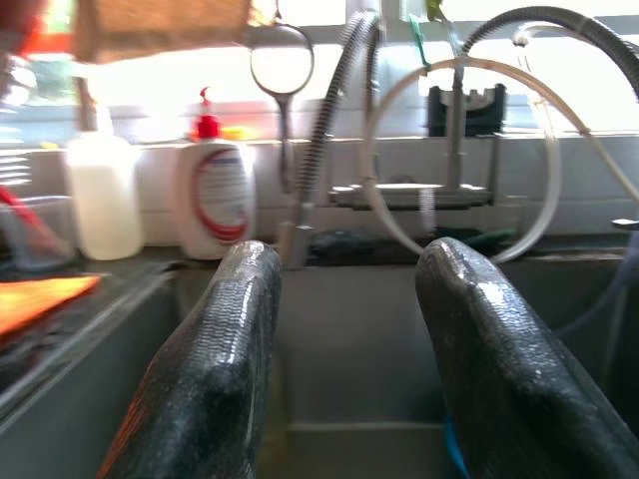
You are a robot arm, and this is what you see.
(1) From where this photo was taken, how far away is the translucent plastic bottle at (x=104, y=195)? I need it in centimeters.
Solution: Its depth is about 44.7 cm.
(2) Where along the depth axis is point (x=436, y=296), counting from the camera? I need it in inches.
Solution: Depth: 3.4 in.
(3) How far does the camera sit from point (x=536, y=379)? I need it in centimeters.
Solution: Close to 5.5 cm.
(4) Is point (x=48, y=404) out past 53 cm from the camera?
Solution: No
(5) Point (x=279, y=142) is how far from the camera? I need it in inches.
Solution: 18.9 in from the camera.
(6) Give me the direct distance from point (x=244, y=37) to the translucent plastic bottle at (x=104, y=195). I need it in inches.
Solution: The distance is about 9.4 in.
